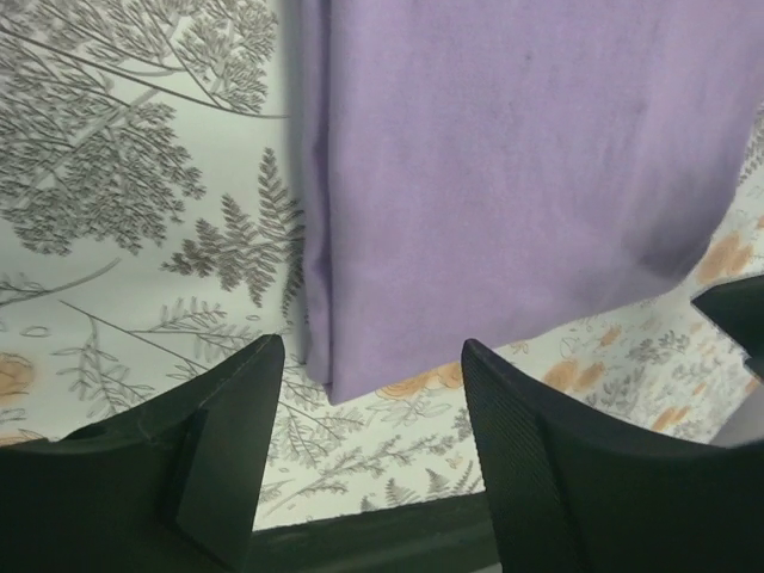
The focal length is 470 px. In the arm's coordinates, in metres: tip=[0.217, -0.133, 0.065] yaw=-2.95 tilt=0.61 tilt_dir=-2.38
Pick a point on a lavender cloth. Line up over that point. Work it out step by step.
Lavender cloth: pixel (523, 161)
Where the gripper would land: (315, 288)
Offset right in the picture ~ 0.087 m
Offset up in the picture ~ 0.039 m
Picture right, in the arm's axes = (cos(yaw), sin(yaw)) = (cos(-2.95), sin(-2.95)) = (-0.982, -0.190)
Picture up, in the arm's axes = (-sin(yaw), cos(yaw)) = (0.190, -0.982)
Move = offset right * picture right + offset up * picture up = 0.087 * (-0.982, -0.190) + 0.039 * (0.190, -0.982) = (-0.078, -0.055) m
Target = tip + move = (0.217, -0.133) + (-0.078, -0.055) = (0.139, -0.188) m
Distance to move = sqrt((-0.078)**2 + (-0.055)**2) = 0.095 m
Lined up before the move (within 0.02 m)? 0.095 >= 0.02, so no
